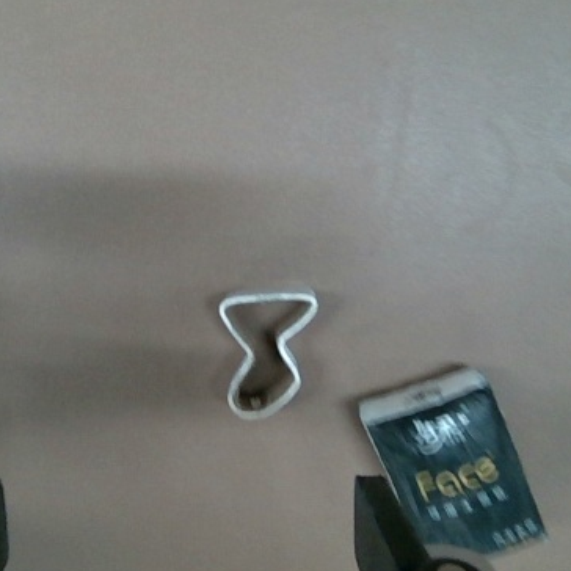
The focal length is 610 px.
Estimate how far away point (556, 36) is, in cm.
23.9
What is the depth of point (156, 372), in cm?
27.5
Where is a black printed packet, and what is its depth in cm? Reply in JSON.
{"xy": [438, 432], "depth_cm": 23.8}
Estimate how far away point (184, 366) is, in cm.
27.3
